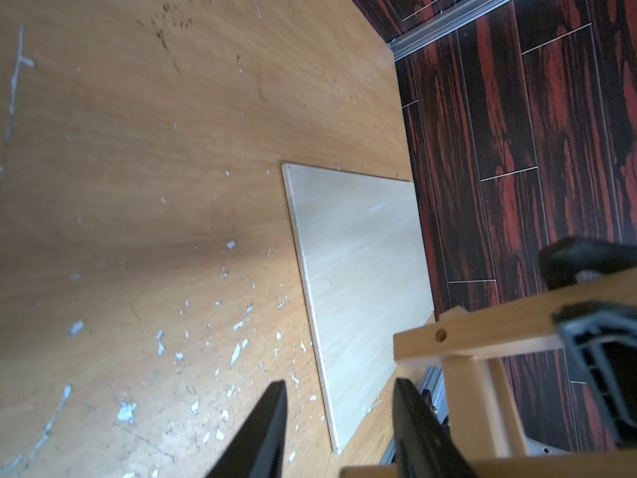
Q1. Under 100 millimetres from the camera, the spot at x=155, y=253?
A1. No.

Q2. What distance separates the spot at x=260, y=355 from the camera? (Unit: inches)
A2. It's roughly 9.4 inches from the lens.

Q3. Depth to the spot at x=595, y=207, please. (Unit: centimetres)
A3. 49.8 centimetres or so.

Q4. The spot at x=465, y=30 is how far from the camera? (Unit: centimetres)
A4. Roughly 60.8 centimetres.

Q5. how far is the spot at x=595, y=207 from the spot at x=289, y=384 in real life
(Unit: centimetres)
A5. Looks like 65.5 centimetres.

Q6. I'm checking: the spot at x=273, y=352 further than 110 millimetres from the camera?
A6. Yes.

